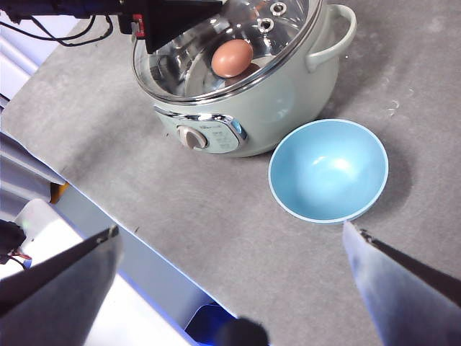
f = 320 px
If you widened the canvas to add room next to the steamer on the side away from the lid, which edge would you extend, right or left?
Right
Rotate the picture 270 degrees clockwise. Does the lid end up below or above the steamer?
Below
